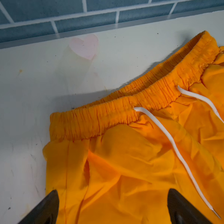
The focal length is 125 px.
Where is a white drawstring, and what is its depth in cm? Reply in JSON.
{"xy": [180, 156], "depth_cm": 17.3}
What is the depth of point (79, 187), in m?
0.148
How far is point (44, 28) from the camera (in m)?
0.229
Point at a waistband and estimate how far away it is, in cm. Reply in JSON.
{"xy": [132, 104], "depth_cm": 19.3}
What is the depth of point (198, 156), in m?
0.168
